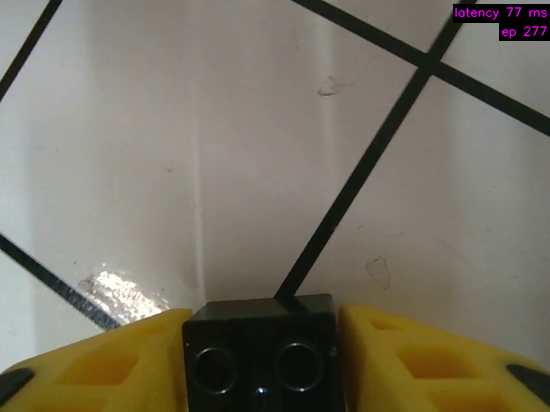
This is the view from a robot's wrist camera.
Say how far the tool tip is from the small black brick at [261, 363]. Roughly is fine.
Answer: Approximately 17mm
